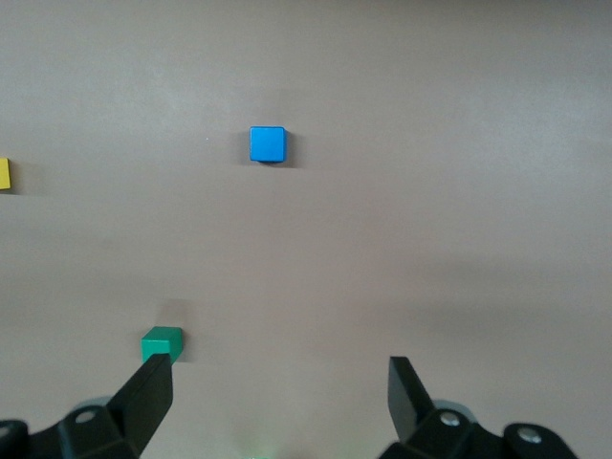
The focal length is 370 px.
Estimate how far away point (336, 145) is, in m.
0.583
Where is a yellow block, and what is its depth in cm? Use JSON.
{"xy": [5, 177], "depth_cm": 60.2}
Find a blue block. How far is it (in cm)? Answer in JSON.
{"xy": [269, 139], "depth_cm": 53.3}
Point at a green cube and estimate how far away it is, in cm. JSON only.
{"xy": [163, 339], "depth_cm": 61.0}
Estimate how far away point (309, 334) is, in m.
0.644
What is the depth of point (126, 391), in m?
0.119
